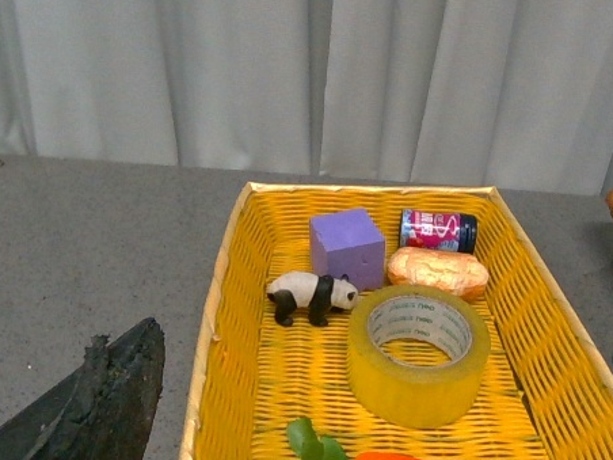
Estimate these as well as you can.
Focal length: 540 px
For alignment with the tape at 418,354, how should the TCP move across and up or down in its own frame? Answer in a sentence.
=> The in-plane displacement from the gripper axis to the tape at 418,354 amounts to 64 mm to the right and 252 mm down.
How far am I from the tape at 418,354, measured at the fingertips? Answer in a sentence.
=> The distance from the fingertips to the tape at 418,354 is 381 mm.
